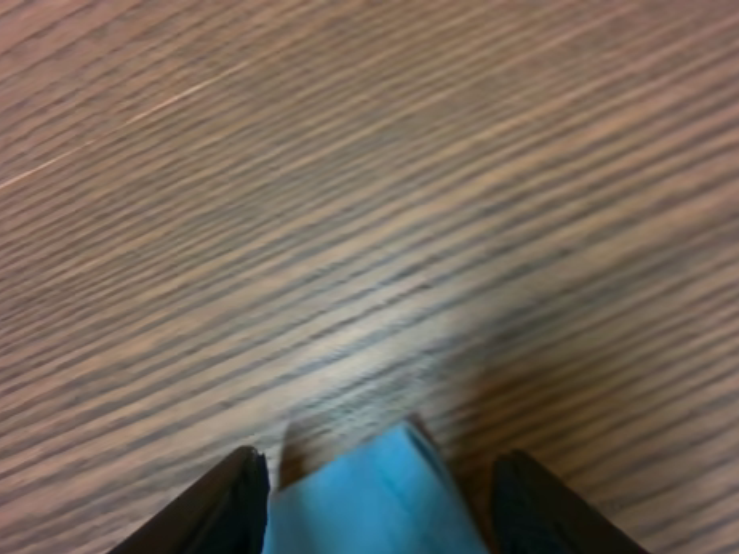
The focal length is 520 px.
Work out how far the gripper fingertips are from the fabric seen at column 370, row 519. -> 0.016 m
